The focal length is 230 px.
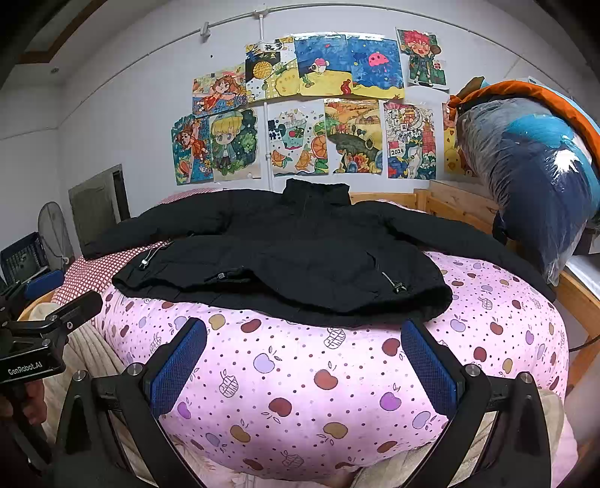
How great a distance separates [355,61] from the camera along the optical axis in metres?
0.763

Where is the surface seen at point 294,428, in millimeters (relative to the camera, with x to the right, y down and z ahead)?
(-6, 150, 157)

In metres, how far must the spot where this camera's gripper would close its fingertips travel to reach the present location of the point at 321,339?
0.085

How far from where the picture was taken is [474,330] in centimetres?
18.5

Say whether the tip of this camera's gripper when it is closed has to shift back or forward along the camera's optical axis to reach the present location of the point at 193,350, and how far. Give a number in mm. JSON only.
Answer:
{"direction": "back", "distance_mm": 39}

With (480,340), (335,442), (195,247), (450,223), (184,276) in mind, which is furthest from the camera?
(450,223)

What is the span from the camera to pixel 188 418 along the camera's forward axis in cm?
16.9

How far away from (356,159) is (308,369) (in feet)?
3.173

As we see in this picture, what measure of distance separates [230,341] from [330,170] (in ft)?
3.064

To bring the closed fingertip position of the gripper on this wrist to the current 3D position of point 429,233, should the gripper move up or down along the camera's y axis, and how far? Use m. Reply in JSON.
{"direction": "up", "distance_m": 0.078}

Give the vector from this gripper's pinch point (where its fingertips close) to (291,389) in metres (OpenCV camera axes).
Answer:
(-0.009, 0.079, 0.042)

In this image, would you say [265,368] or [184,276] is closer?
[265,368]

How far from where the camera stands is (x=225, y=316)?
0.745 ft

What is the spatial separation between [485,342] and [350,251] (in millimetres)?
203

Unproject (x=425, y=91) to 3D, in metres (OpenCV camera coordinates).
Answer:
(0.585, -0.768, 0.774)

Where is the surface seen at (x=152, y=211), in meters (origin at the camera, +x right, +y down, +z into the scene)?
(-0.425, -0.120, 0.552)

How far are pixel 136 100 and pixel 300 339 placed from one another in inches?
62.09

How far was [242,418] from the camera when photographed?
0.165 m

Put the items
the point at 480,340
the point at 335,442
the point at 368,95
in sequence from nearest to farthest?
the point at 335,442 → the point at 480,340 → the point at 368,95

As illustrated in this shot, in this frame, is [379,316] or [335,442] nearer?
[335,442]

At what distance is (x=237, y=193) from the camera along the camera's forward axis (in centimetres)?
71.2

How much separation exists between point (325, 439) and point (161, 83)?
1.551 metres

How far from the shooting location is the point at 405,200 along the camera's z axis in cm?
93.7

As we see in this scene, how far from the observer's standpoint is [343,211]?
2.072 ft

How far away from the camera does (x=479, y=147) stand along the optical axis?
0.402 metres

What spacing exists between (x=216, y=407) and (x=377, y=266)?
242 millimetres

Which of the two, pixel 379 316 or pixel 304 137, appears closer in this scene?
pixel 379 316
